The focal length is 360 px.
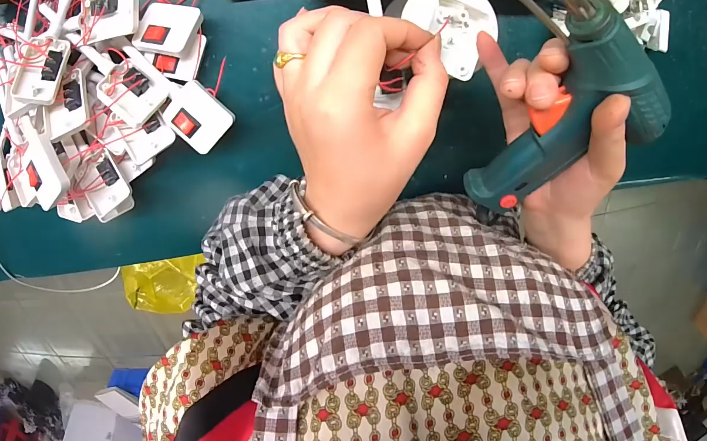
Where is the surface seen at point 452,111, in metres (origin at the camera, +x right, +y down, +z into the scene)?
(0.086, -0.096, 0.297)

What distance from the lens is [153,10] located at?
0.201 m

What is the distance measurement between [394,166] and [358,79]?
0.168 feet

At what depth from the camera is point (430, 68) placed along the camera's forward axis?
0.178m

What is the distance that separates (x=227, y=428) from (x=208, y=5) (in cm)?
29.7

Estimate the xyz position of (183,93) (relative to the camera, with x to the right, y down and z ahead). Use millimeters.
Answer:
(-124, -91, 228)

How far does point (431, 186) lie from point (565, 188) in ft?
0.456

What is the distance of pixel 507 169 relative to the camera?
0.675 feet

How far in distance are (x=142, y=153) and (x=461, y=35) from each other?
23.6cm

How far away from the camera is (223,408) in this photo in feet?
0.636

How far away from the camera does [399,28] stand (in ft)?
0.531

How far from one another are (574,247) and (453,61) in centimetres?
16.7

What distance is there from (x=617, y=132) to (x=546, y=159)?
0.051 metres

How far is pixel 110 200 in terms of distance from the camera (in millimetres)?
242

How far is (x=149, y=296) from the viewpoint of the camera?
0.893 meters

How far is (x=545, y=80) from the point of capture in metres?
0.154

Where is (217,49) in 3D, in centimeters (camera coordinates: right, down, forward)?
(-10.6, -13.2, 24.3)

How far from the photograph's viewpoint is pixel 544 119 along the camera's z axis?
0.170m
